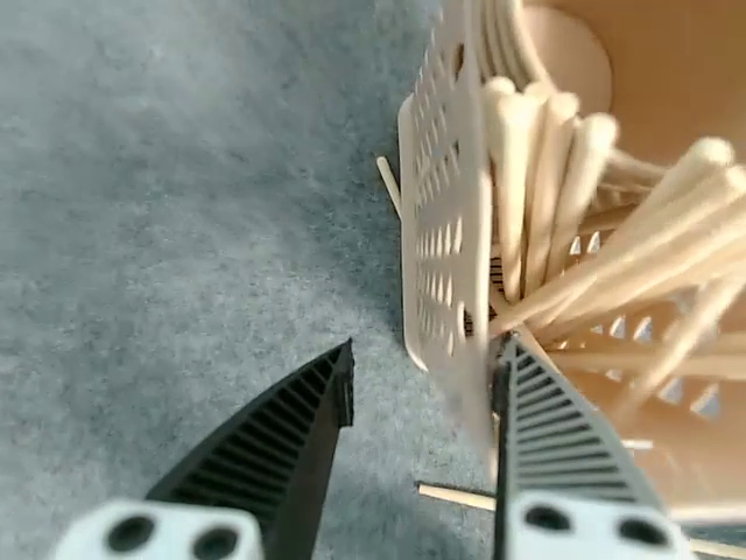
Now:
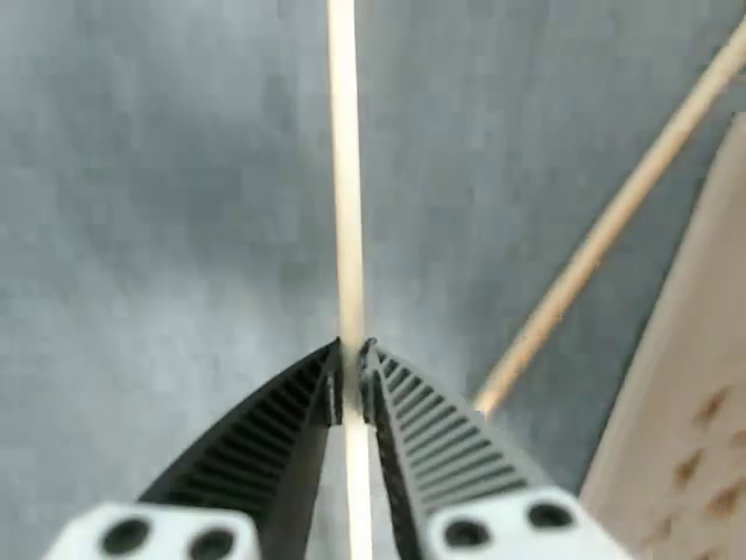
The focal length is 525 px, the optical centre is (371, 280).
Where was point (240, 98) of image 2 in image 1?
[262, 120]
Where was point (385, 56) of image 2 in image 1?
[327, 72]
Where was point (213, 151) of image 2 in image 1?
[257, 151]
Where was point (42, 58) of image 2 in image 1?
[160, 135]
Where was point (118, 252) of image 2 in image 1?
[225, 220]
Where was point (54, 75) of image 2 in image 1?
[168, 141]
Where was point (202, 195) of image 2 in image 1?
[258, 176]
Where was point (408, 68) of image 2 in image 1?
[341, 74]
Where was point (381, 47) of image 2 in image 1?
[324, 68]
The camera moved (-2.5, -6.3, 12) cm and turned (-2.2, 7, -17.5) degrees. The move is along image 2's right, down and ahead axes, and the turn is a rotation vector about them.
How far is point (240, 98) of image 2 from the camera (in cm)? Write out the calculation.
Match in image 1: (262, 120)
Lens distortion: small
Without the rotation = (262, 120) rotated by (2.2, -7, 17.5) degrees = (251, 57)
Disparity in y = 57 - 98 = -41 px
Pixels from centre = 57 - 280 = -223 px
Depth = (focal length * move down - pixels from centre * move ahead) / disparity = (525 * (-6.3) - (-223) * 12) / (-41) = (-3307.5 - (-2676)) / (-41) = -631.5 / (-41) = 15.4 cm
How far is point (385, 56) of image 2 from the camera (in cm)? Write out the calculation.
Match in image 1: (327, 72)
Lens distortion: small
Without the rotation = (327, 72) rotated by (2.2, -7, 17.5) degrees = (331, 33)
Disparity in x = 331 - 385 = -54 px
Pixels from centre = 331 - 371 = -40 px
Depth = (focal length * move right - pixels from centre * move ahead) / disparity = (525 * (-2.5) - (-40) * 12) / (-54) = (-1312.5 - (-480)) / (-54) = -832.5 / (-54) = 15.4 cm
